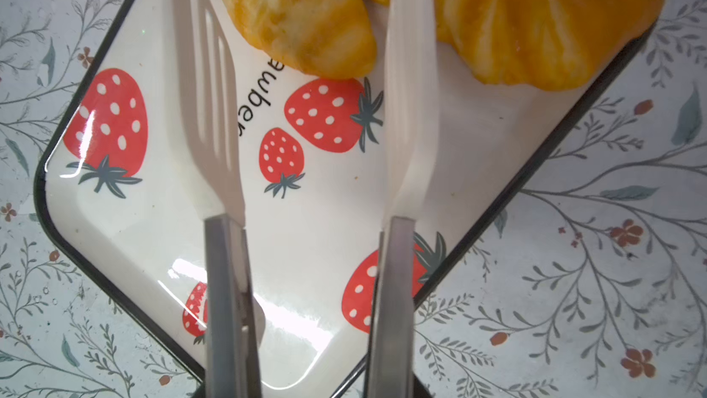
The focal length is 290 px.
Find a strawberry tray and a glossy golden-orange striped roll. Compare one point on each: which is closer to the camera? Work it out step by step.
Strawberry tray: pixel (115, 212), depth ≈ 22.0 cm
Glossy golden-orange striped roll: pixel (294, 4), depth ≈ 14.8 cm
Compare the depths: 14.8 < 22.0
Closer: glossy golden-orange striped roll
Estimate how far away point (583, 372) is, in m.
0.181
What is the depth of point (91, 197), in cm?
22.2
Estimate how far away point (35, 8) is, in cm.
22.2
